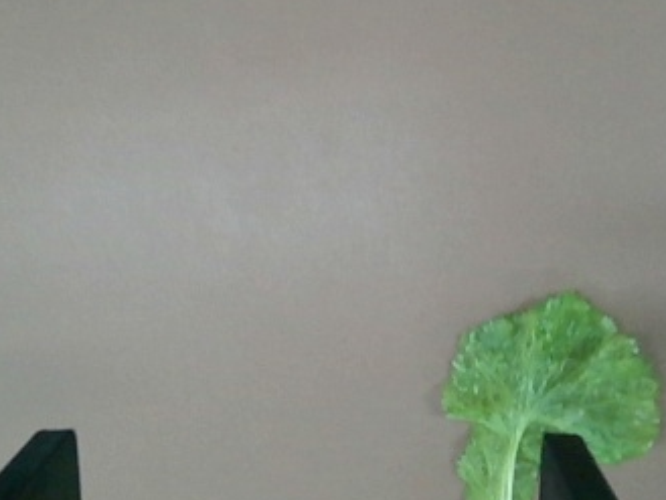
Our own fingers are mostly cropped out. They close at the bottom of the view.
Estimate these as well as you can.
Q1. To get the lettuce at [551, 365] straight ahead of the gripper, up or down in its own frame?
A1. down

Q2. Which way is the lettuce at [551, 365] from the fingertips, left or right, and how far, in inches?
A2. 5 in right

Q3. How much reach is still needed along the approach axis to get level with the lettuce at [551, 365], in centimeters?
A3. 33 cm

